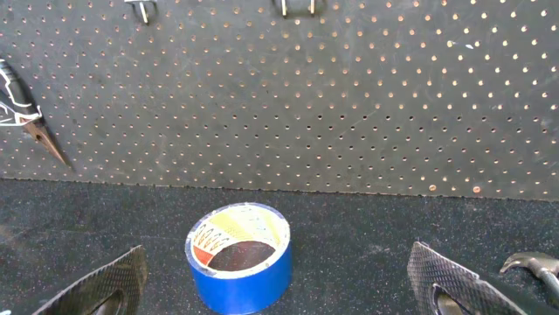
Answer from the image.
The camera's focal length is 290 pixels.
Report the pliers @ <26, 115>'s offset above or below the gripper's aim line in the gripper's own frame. Down by 5.2 centimetres.
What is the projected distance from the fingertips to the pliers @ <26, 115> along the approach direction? Roughly 28.2 centimetres.
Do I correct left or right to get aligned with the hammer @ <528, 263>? Right.
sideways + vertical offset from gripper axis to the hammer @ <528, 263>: Right by 22.3 centimetres and down by 12.9 centimetres.
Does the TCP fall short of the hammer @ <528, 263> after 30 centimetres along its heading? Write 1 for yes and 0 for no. 0
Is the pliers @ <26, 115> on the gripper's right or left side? Left.
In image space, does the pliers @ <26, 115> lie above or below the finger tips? Above.
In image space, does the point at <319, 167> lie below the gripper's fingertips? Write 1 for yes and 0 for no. 0.
